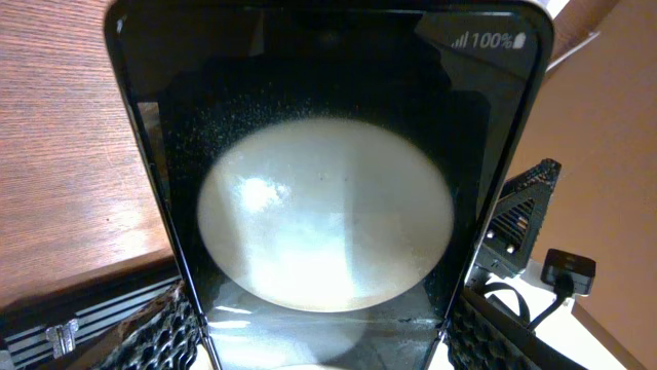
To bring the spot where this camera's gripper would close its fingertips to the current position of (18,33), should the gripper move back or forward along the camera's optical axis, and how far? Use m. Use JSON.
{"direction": "forward", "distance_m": 0.047}

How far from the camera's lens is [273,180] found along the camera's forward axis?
0.07 metres

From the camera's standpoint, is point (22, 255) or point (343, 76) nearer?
point (343, 76)

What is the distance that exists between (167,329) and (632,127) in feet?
2.85

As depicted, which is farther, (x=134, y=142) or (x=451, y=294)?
(x=134, y=142)

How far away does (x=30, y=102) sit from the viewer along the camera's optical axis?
0.16 m

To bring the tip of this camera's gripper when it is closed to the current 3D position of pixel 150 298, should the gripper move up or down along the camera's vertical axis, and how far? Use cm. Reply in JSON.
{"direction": "down", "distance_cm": 7.7}

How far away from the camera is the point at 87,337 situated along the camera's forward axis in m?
0.30

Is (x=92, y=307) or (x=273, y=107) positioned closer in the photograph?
(x=273, y=107)

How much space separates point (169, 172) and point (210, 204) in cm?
1.0

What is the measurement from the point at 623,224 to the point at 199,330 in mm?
876

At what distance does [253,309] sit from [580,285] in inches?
14.34

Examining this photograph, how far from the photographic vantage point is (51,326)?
0.863 feet

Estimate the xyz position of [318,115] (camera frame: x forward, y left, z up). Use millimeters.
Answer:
(60, 2, 13)

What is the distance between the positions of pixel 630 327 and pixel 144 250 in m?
0.93

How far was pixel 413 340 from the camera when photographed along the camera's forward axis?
9.4cm

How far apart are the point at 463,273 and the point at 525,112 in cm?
4.1

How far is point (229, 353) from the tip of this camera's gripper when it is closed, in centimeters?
3.3

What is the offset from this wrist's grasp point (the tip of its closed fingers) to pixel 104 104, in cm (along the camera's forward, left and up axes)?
(9.0, 12.5, 7.9)

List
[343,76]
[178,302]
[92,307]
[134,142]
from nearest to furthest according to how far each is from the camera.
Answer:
1. [343,76]
2. [178,302]
3. [134,142]
4. [92,307]

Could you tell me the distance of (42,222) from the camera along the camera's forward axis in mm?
216

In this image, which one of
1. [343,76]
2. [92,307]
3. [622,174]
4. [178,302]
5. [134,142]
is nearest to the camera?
[343,76]

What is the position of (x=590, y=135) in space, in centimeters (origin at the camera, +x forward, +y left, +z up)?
(70.2, -55.7, 10.7)

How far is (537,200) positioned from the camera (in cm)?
29.5

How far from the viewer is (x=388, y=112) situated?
0.06m

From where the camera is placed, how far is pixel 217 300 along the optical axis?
0.281 feet

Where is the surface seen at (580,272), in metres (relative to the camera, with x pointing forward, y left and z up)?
(0.330, -0.251, -0.087)
